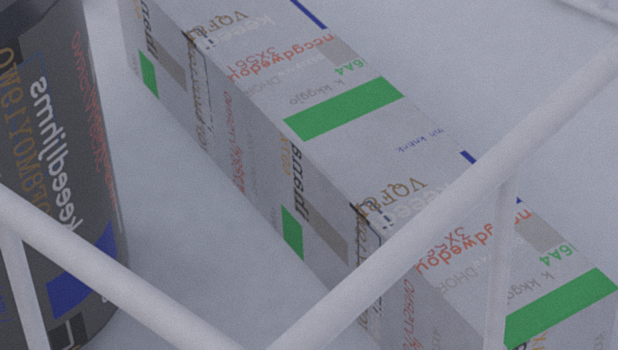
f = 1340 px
I want to know how far the point at (180, 267) is from the camera. Answer in a sentence.

The point at (180, 267) sits 38.0 cm from the camera.

How much more distant than the point at (470, 313) is the point at (172, 287)? Answer in a sentence.

The offset in depth of the point at (172, 287) relative to the point at (470, 313) is 7.1 cm.

Depth to the point at (202, 146), please. Answer in a sentence.

The point at (202, 146) appears at a camera distance of 41.4 cm.

What's the distance between the point at (202, 146) and the point at (209, 145)? Answer in a sentence.

The estimated distance from the point at (209, 145) to the point at (202, 146) is 0.6 cm.

am i right that the point at (598, 26) is further from camera than the point at (313, 92)

Yes

How far does the camera sit from the point at (209, 145)? Answer in a sentence.

Looking through the camera, the point at (209, 145) is about 40.8 cm away.

